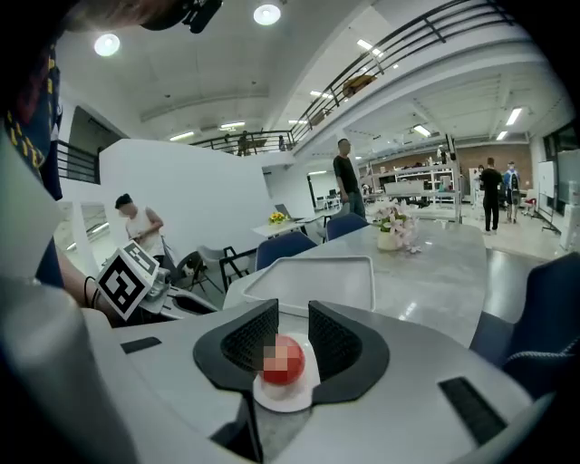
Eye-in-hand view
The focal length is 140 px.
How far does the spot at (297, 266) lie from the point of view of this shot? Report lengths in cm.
54 centimetres
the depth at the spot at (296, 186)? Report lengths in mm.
5361 millimetres
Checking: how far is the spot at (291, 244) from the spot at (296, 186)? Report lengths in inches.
198 inches
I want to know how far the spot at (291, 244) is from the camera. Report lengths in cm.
78 centimetres
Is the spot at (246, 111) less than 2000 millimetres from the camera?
Nope
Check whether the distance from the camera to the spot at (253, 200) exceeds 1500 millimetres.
Yep
